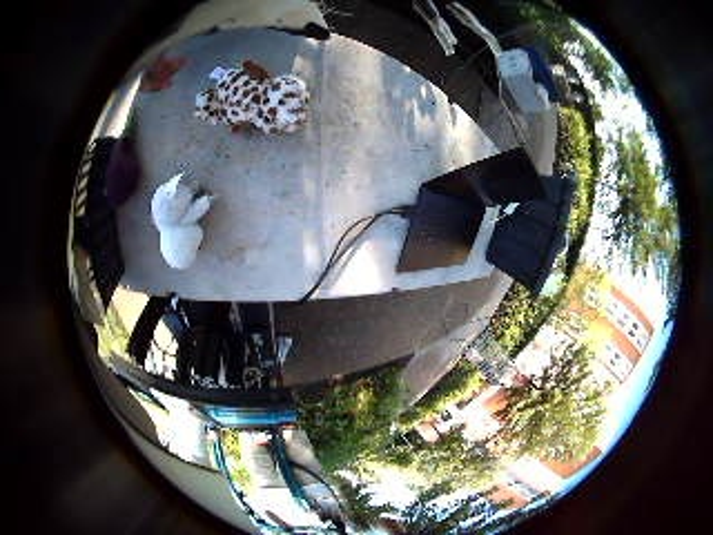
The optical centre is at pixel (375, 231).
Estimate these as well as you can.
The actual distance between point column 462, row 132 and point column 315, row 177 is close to 17 inches.
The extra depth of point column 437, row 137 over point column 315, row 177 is 3 inches.
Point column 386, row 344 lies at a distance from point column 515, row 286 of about 138 inches.
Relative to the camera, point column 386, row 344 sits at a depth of 61 inches.
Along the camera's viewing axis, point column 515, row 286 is 120 inches out.
